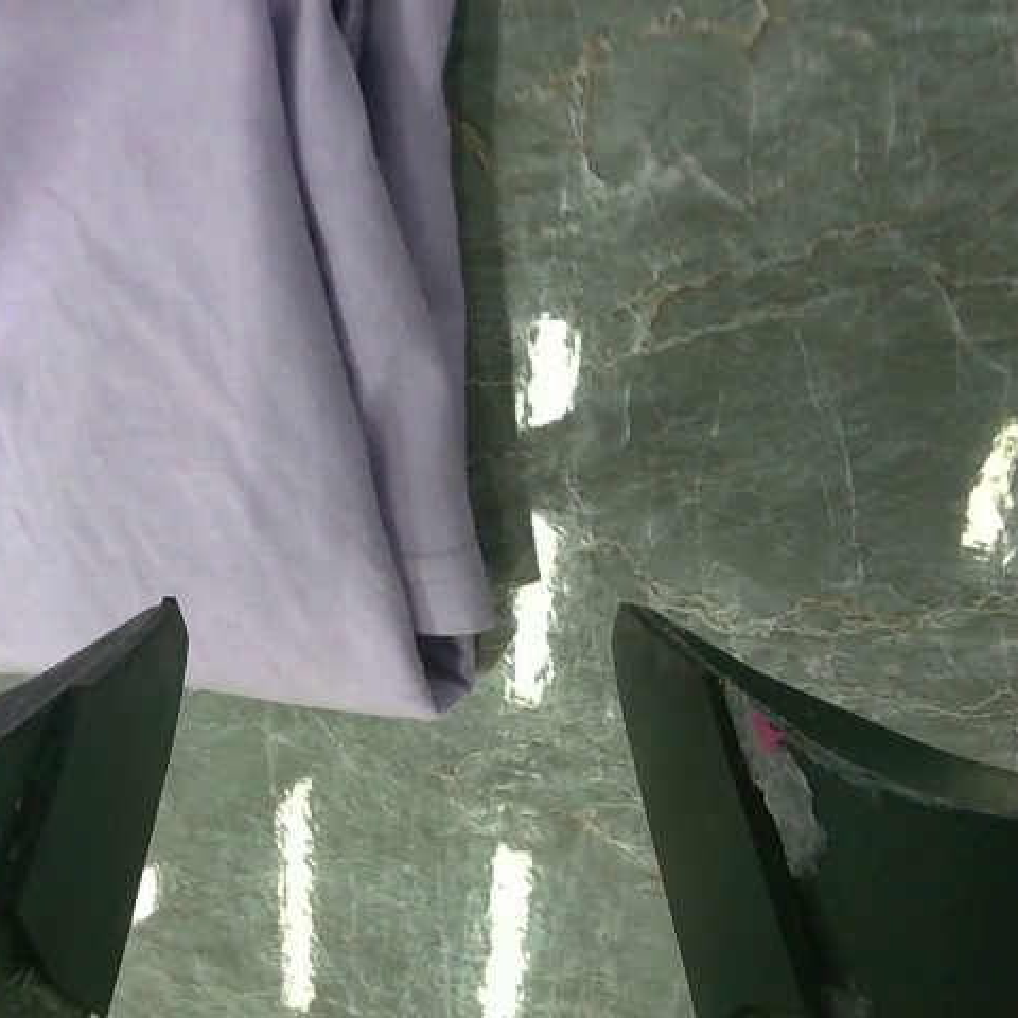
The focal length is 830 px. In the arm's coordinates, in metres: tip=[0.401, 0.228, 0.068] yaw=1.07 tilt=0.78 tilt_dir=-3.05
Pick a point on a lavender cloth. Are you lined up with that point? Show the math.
Lavender cloth: at (100, 317)
Spot straight below the gripper: (481, 571)
Offset right in the picture ≈ -0.089 m
Offset up in the picture ≈ 0.054 m
Picture right, in the arm's axes = (cos(yaw), sin(yaw)) = (cos(1.07), sin(1.07)) = (0.480, 0.877)
Picture up, in the arm's axes = (-sin(yaw), cos(yaw)) = (-0.877, 0.480)
Move = offset right × picture right + offset up × picture up = -0.089 × (0.480, 0.877) + 0.054 × (-0.877, 0.480) = (-0.090, -0.052) m
New position = tip + move = (0.401, 0.228) + (-0.090, -0.052) = (0.311, 0.176) m
Distance to move = √((-0.090)² + (-0.052)²) = 0.104 m
Lined up (within 0.02 m)? 0.104 ≥ 0.02, so no
